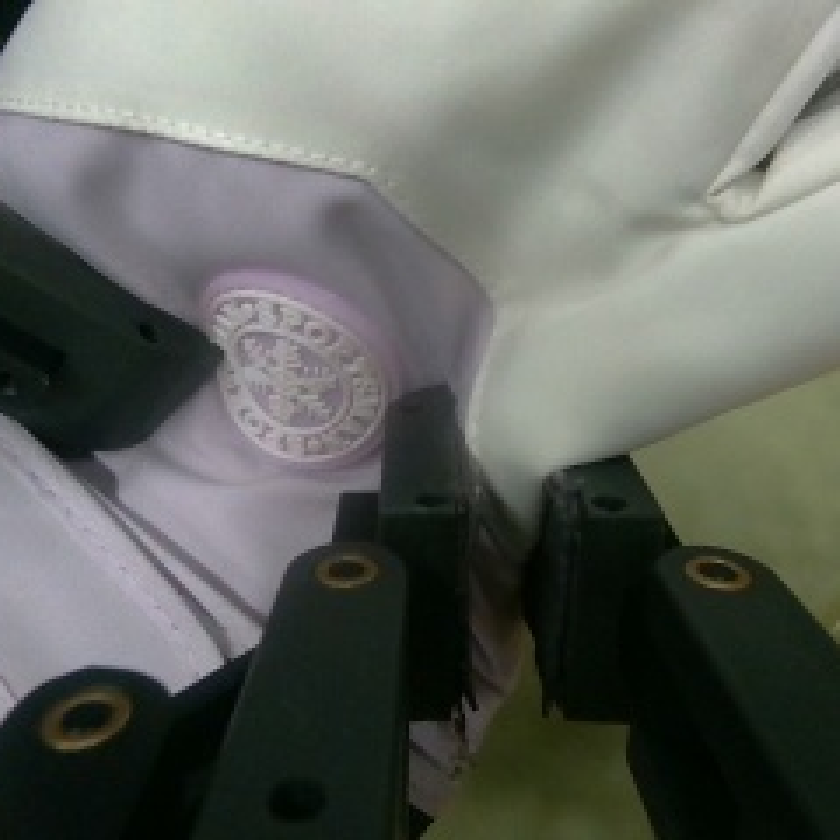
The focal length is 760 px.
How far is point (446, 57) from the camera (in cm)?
7.0
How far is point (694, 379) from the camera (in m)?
0.080
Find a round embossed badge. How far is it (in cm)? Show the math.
Location: (302, 376)
Edges: (287, 278), (317, 465)
Size in the image = sqrt((317 - 287)^2 + (465 - 278)^2) = 189 px
True size: about 2.3 cm
Depth = focal length * true size / size in the image = 760 * 2.3 / 189 = 9.2 cm
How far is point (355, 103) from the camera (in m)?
0.073
